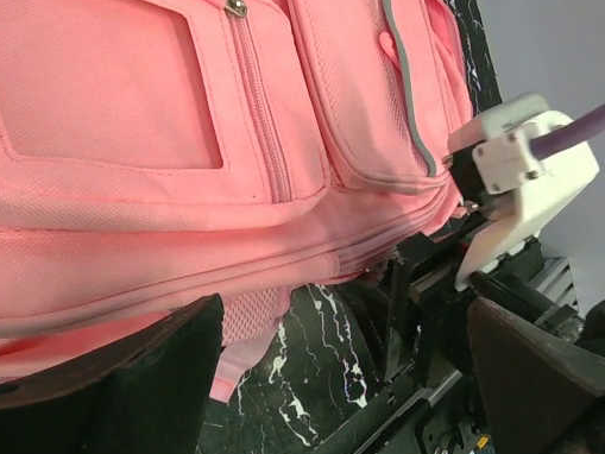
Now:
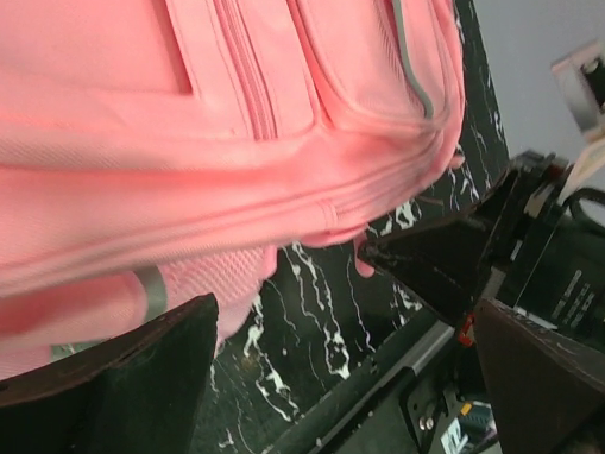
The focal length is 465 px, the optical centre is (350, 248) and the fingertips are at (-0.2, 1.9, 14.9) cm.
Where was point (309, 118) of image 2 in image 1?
[321, 182]
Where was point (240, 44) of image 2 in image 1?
[265, 124]
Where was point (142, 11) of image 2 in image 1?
[186, 103]
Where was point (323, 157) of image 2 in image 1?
[335, 213]
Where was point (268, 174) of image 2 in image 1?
[284, 230]
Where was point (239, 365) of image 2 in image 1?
[264, 392]
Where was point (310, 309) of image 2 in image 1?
[331, 341]
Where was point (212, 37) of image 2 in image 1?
[241, 119]
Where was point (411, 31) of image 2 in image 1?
[419, 98]
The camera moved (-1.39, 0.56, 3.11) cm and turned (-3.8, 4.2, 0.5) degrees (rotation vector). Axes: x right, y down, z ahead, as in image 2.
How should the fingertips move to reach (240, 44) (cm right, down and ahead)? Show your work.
In image 1: (265, 124)
Lens distortion: small
Without the rotation = (265, 124) rotated by (3.8, -4.2, -0.5) degrees = (226, 89)
Shift in y = 89 − 44 = 45 px
Pixels from centre = 89 − 248 = -159 px
Depth = (focal length × move down − pixels from centre × move ahead) ÷ shift = (465 × 0.56 − (-159) × 3.11) ÷ 45 = (260.4 − (-494.49)) ÷ 45 = 754.89 ÷ 45 = 16.8 cm
Right of the camera = (x − centre x) × depth ÷ focal length = (240 − 350) × 16.8 ÷ 465 = -4.0 cm
Down from the camera = (y − centre y) × depth ÷ focal length = (44 − 248) × 16.8 ÷ 465 = -7.4 cm
Offset = (right, down, depth) − fingertips = (-4.0, -7.4, 16.8) − (-0.2, 1.9, 14.9) = (-3.8, -9.3, 1.9) cm
Between the fingers? no
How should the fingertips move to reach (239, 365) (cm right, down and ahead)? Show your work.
In image 1: (264, 392)
Lens distortion: small
Without the rotation = (264, 392) rotated by (3.8, -4.2, -0.5) degrees = (231, 362)
Shift in x = 231 − 239 = -8 px, too small to triangulate
Estimated depth ≈ 30.5 cm
Right of the camera = (x − centre x) × depth ÷ focal length = (239 − 350) × 30.5 ÷ 465 = -7.3 cm
Down from the camera = (y − centre y) × depth ÷ focal length = (365 − 248) × 30.5 ÷ 465 = 7.7 cm
Offset = (right, down, depth) − fingertips = (-7.3, 7.7, 30.5) − (-0.2, 1.9, 14.9) = (-7.1, 5.8, 15.6) cm
Between the fingers? no
